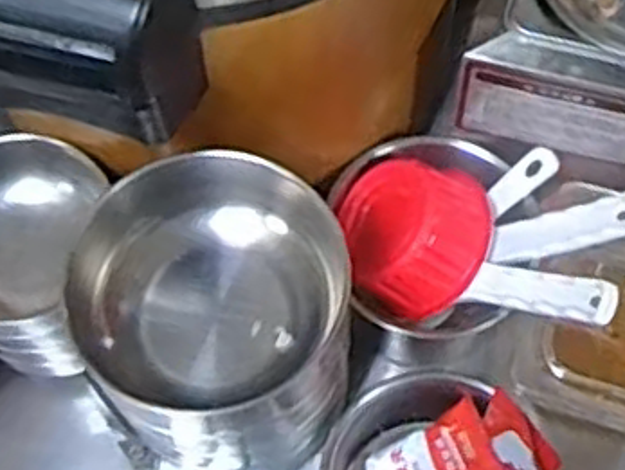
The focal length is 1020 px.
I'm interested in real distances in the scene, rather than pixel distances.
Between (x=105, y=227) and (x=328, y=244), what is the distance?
0.140m

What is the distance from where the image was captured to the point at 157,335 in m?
0.668

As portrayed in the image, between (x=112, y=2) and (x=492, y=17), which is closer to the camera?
(x=112, y=2)

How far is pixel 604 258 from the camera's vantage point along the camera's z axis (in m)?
0.727

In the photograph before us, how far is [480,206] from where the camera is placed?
2.416 ft

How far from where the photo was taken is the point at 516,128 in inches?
28.71

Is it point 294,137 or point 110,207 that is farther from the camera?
point 294,137

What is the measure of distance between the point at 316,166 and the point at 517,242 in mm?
156

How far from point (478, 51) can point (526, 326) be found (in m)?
0.198

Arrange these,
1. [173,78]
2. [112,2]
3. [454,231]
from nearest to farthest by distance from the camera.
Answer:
[112,2] → [173,78] → [454,231]

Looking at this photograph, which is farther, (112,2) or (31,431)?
(31,431)

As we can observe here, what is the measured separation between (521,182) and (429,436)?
19.5 cm

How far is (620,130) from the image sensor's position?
0.696 meters

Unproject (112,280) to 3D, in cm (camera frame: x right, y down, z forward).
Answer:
(-12.6, 2.9, 65.0)

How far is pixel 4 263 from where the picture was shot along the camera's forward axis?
753mm

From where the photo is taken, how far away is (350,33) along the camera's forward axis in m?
0.700

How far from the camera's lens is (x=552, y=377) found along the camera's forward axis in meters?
0.710

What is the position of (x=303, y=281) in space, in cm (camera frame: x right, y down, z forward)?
(-0.5, 2.9, 62.4)

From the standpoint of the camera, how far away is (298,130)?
722mm

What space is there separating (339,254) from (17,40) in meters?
0.215

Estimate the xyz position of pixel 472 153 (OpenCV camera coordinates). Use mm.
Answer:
(115, -58, 730)

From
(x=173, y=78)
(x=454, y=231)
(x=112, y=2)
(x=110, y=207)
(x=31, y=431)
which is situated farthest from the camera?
(x=31, y=431)

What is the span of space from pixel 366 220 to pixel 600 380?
0.659ft
